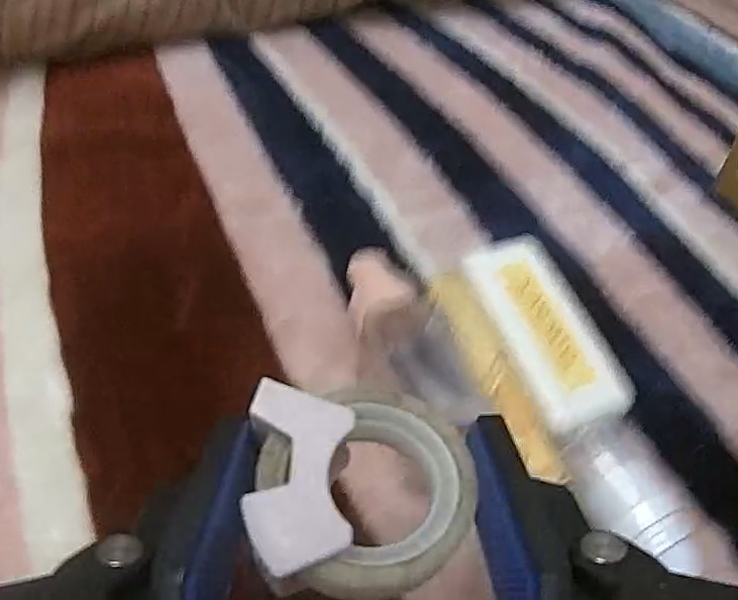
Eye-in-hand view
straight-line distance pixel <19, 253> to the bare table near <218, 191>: no bare table in this image
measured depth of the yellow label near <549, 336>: 21.3 cm
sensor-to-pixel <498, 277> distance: 23.1 cm
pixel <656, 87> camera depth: 38.5 cm
